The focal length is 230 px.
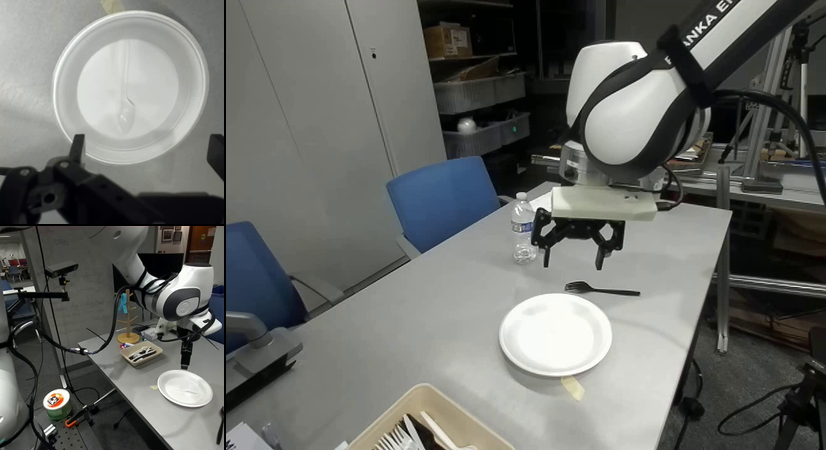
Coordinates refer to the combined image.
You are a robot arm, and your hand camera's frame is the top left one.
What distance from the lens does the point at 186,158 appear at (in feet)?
1.328

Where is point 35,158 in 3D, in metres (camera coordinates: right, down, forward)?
(-0.121, 0.074, 0.355)

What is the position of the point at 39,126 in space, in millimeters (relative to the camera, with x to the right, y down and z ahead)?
(-109, 22, 337)

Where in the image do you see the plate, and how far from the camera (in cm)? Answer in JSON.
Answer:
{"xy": [158, 77], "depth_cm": 33.9}

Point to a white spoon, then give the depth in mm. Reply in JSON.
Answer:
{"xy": [126, 117], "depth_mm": 351}

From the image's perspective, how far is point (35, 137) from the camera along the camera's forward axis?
1.123 feet

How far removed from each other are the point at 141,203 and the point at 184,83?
290 millimetres

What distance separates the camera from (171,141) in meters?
0.357

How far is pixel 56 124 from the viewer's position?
340 millimetres

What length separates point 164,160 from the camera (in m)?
0.398

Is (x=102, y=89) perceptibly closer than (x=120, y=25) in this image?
No

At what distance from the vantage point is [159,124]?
0.366 m

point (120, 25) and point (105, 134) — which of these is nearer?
point (120, 25)

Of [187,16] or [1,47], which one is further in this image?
[187,16]

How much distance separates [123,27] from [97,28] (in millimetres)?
34

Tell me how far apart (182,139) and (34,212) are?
0.287 meters

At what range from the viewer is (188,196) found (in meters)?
0.097

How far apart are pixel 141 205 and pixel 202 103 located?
0.290 meters

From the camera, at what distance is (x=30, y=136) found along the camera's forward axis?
0.340 m
